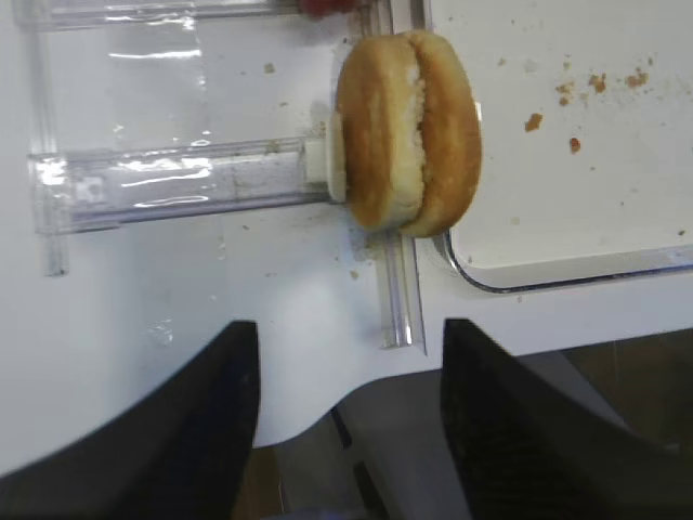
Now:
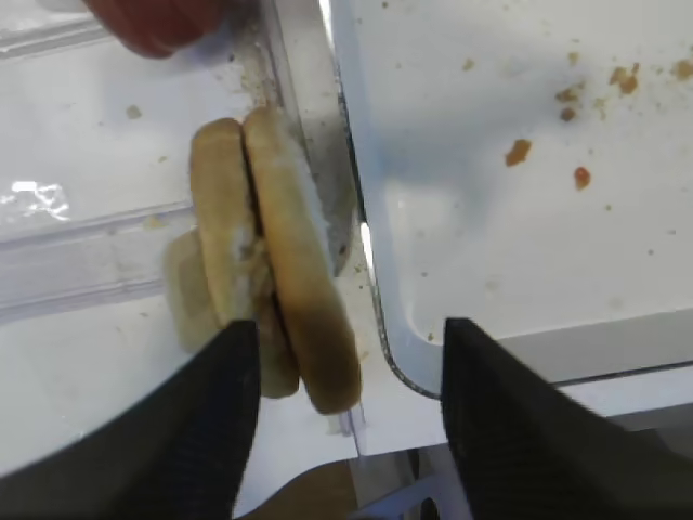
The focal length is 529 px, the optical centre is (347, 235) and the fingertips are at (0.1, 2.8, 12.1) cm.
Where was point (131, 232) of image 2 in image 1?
[253, 154]
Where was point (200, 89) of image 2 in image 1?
[320, 58]
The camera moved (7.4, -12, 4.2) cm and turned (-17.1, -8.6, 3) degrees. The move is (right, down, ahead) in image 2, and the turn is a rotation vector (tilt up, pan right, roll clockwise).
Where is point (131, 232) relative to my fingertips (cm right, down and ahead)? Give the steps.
Same point in image 1: (253, 154)
Lens distortion: small
With the camera's turn undone = (253, 154) rotated by (17.1, 8.6, -3) degrees = (320, -14)
Shift in y = -14 - 232 = -246 px
Pixels from centre = -14 - 235 = -249 px
Depth = (focal length * move down - pixels from centre * move ahead) / shift = (529 * (-12) - (-249) * 4.2) / (-246) = (-6348 - (-1045.8)) / (-246) = -5302.2 / (-246) = 21.6 cm
Right of the camera = (x - centre x) * depth / focal length = (131 - 347) * 21.6 / 529 = -8.8 cm
Down from the camera = (y - centre y) * depth / focal length = (232 - 235) * 21.6 / 529 = -0.1 cm
Offset = (right, down, depth) - fingertips = (-8.8, -0.1, 21.6) - (0.1, 2.8, 12.1) = (-8.9, -2.9, 9.5) cm
If I closed now, would that point be between the fingertips? no
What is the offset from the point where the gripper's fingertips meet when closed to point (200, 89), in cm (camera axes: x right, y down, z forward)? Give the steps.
Same point in image 1: (320, 58)
Lens distortion: small
With the camera's turn undone = (320, 58) rotated by (17.1, 8.6, -3) degrees = (387, -145)
Shift in y = -145 - 89 = -234 px
Pixels from centre = -145 - 235 = -380 px
Depth = (focal length * move down - pixels from centre * move ahead) / shift = (529 * (-12) - (-380) * 4.2) / (-234) = (-6348 - (-1596)) / (-234) = -4752 / (-234) = 20.3 cm
Right of the camera = (x - centre x) * depth / focal length = (200 - 347) * 20.3 / 529 = -5.6 cm
Down from the camera = (y - centre y) * depth / focal length = (89 - 235) * 20.3 / 529 = -5.6 cm
Offset = (right, down, depth) - fingertips = (-5.6, -5.6, 20.3) - (0.1, 2.8, 12.1) = (-5.7, -8.4, 8.2) cm
If I closed now, would that point be between the fingertips? no
